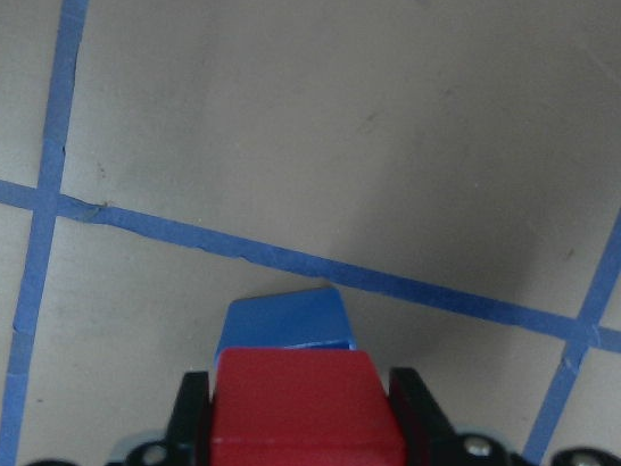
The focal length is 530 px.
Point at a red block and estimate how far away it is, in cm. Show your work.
Location: (300, 415)
Endpoints: (214, 414), (391, 414)
Apparent size = 391 - 214 = 177 px
True size ~ 4.7 cm
Depth = focal length * true size / apparent size = 530 * 4.7 / 177 = 14.1 cm
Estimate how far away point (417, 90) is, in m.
0.21
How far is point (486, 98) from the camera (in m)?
0.21
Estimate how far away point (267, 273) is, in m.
0.23
